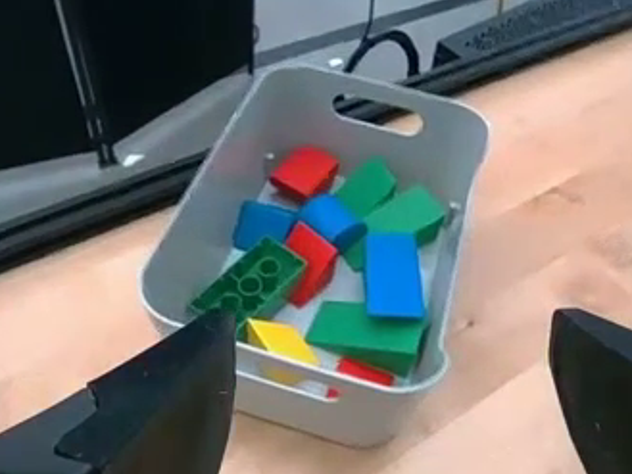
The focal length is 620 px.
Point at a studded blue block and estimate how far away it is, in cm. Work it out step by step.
Position in the image: (325, 213)
Edge pixels: (309, 200), (354, 242)
Apparent span = √((354 − 309)² + (242 − 200)²) = 62 px
Real span ≈ 3.8 cm
Depth = focal length × real span / apparent span = 620 × 3.8 / 62 = 38.0 cm
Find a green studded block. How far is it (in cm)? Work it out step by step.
Position in the image: (369, 187)
Edge pixels: (345, 205), (389, 170)
Apparent span = √((389 − 345)² + (205 − 170)²) = 56 px
Real span ≈ 3.7 cm
Depth = focal length × real span / apparent span = 620 × 3.7 / 56 = 41.0 cm
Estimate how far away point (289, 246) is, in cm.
37.3
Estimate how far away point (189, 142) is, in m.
1.664
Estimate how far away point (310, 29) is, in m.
2.096
